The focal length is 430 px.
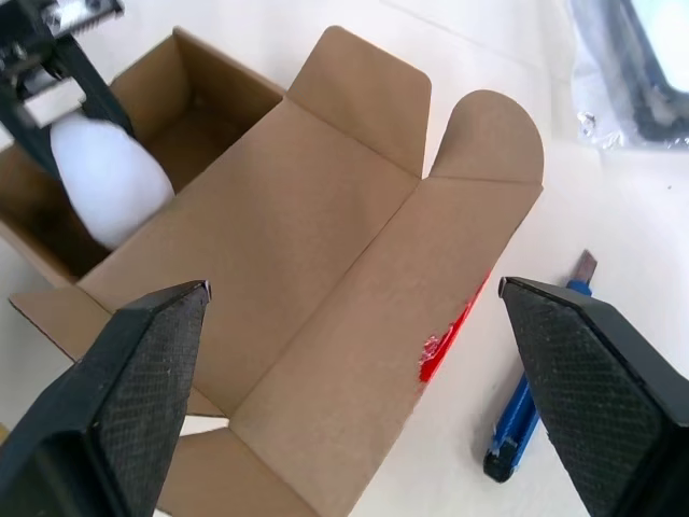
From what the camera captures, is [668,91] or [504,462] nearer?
[504,462]

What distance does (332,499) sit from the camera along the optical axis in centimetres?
16.1

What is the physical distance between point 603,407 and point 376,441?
11.9 cm

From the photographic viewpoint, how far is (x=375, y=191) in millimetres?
255

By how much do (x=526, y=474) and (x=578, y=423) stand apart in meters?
0.152

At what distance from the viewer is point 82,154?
0.630 feet

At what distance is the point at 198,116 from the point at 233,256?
0.127m

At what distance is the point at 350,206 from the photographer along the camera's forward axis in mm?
248

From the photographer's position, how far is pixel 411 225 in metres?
0.234

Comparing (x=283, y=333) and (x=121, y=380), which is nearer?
(x=121, y=380)

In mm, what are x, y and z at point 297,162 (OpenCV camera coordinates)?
(-24, -56, 249)

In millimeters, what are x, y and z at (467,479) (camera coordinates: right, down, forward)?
(61, 104, 198)

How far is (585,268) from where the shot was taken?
9.48 inches

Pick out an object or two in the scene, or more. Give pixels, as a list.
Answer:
- blue cutter (524, 401)

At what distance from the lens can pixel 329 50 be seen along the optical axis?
0.770 ft

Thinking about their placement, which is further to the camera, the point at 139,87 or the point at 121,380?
the point at 139,87

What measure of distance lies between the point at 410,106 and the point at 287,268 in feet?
0.379

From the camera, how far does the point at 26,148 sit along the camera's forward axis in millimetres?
187
